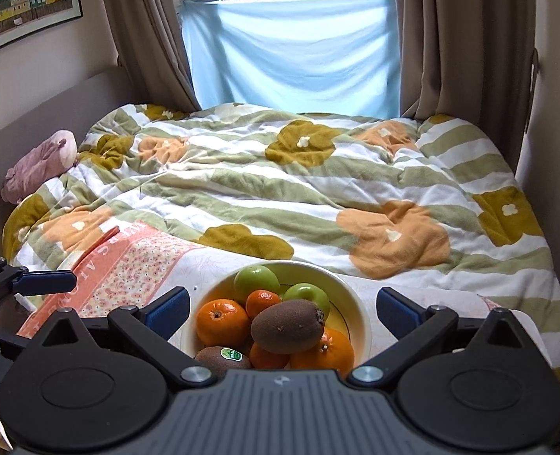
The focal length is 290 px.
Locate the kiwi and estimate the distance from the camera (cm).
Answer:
(287, 326), 24.0 cm

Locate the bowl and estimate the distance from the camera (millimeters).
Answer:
(362, 321), 289 millimeters

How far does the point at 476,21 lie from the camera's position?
0.693 metres

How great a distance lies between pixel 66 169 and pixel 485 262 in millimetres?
1454

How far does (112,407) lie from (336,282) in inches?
12.03

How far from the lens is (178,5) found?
122.9 centimetres

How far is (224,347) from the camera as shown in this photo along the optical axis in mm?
287

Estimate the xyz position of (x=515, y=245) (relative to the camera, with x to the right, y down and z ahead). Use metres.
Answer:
(0.568, 0.048, 0.536)

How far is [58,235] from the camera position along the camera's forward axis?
29.57 inches

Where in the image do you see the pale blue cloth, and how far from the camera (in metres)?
[291,53], 1.301 metres

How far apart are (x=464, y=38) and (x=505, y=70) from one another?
0.257 m

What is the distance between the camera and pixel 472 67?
2.680 ft

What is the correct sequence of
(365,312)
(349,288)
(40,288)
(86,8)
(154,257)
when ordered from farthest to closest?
(86,8), (154,257), (349,288), (365,312), (40,288)

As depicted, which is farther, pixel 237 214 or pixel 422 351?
pixel 237 214

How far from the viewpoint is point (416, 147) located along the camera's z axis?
97.6cm

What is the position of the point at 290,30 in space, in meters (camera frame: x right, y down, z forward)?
(0.052, -0.980, 1.221)

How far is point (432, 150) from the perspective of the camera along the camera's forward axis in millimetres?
927

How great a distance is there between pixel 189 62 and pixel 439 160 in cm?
142.1

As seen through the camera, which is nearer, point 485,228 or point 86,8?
point 485,228

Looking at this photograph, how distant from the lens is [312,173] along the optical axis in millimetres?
857
